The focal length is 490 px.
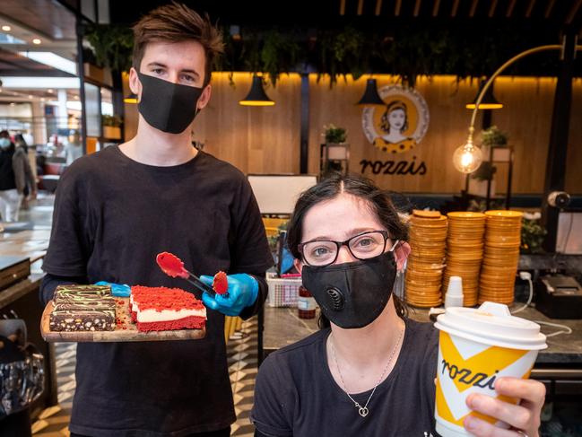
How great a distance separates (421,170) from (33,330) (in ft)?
23.4

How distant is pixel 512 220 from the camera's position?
2691 millimetres

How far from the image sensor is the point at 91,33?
23.5ft

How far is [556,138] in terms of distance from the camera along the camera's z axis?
3.52m

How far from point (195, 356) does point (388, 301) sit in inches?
29.4

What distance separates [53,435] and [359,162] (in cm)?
678

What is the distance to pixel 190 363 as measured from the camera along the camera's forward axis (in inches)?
66.1

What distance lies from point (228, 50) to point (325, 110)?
220cm

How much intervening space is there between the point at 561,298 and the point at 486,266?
411 millimetres

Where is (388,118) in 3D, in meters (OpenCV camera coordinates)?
(1.76, -1.80, 8.85)

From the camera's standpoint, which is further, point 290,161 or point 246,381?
point 290,161

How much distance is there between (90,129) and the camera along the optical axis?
25.0 feet

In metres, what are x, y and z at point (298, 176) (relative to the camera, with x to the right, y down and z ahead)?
(0.08, -0.47, 5.46)

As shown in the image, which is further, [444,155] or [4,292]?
[444,155]

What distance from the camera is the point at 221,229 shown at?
1.70m

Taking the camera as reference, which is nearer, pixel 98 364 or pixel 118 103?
pixel 98 364

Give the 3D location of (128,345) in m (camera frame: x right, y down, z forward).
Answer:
(-0.55, 0.42, 1.65)

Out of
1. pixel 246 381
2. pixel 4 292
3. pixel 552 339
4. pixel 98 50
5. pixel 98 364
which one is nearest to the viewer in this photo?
pixel 98 364

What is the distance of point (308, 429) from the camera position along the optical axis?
1265 millimetres

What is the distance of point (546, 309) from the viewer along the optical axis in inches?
107

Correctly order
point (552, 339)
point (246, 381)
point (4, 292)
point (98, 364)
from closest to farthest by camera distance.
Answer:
point (98, 364) → point (552, 339) → point (4, 292) → point (246, 381)

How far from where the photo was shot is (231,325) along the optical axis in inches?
181

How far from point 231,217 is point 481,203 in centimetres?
538
